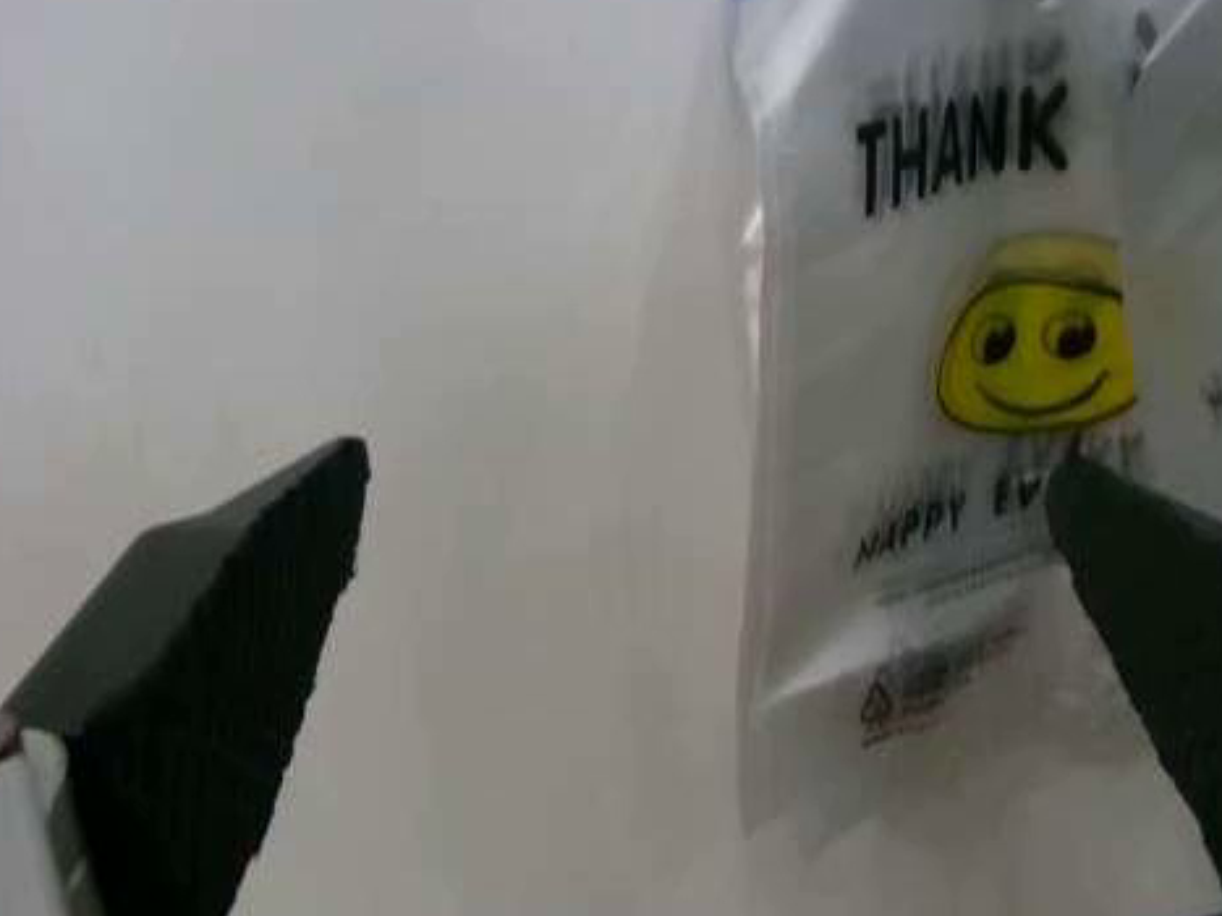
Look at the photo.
> Estimate the yellow smiley @ (1034, 359)'s real width, not how big it looks in the image.
A. 0.141 m
B. 0.086 m
C. 0.052 m
B.
